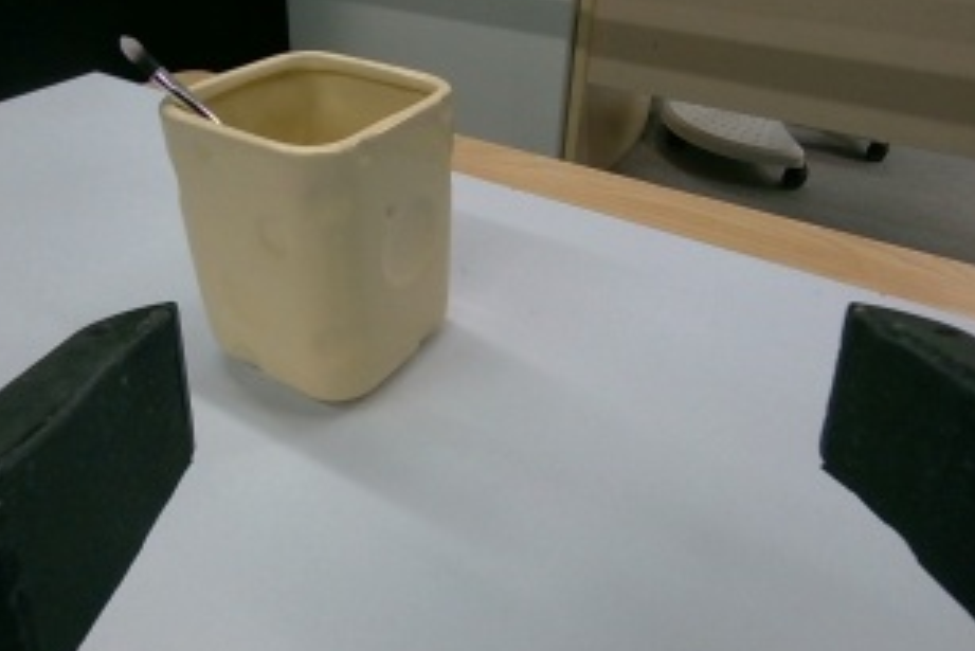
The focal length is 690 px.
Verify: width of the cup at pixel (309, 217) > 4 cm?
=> yes
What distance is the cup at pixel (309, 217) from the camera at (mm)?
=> 213 mm
